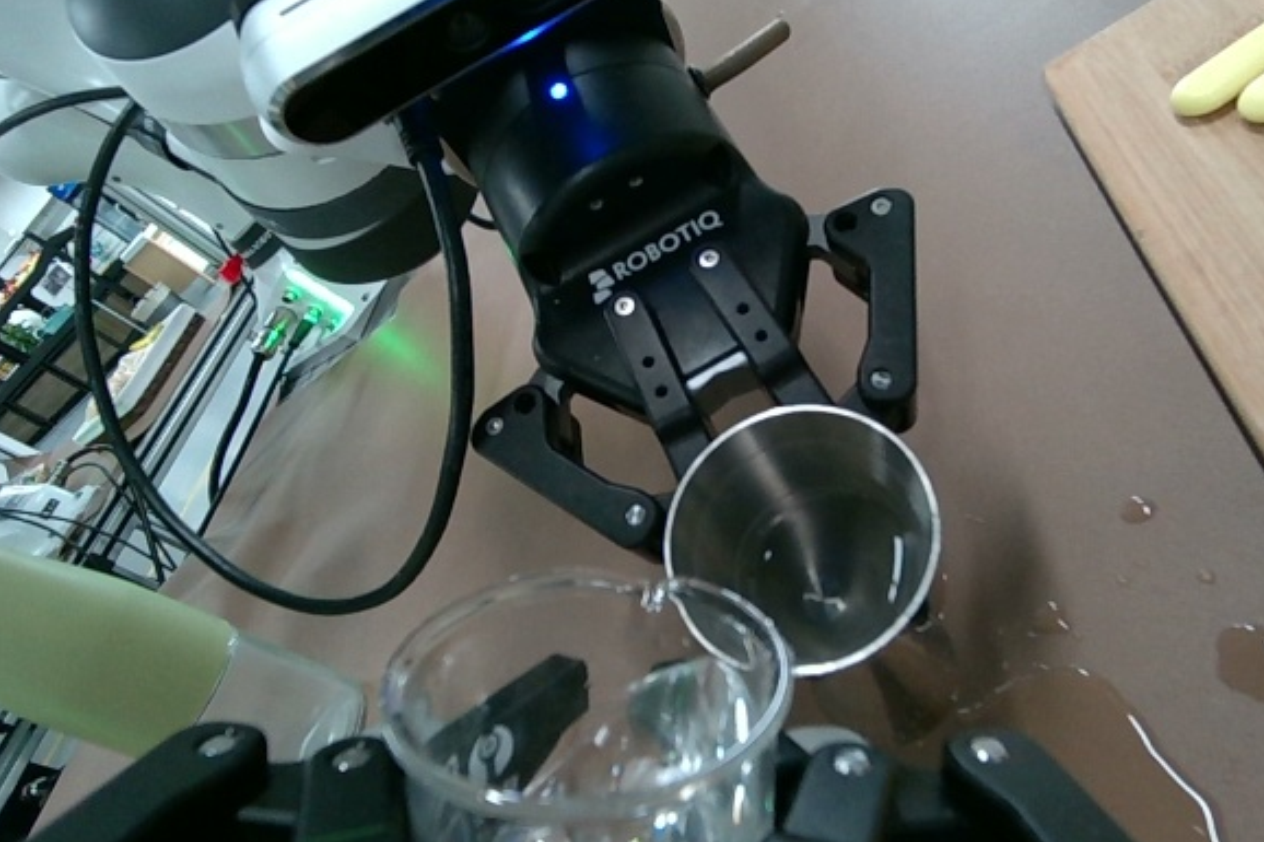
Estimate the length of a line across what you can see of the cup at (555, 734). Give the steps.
Real size ~ 5.1 cm
Edge pixels: (385, 734), (775, 734)
Size in the image = 775 - 385 = 390 px
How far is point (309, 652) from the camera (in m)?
0.551
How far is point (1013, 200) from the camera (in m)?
0.365
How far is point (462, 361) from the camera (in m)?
0.264
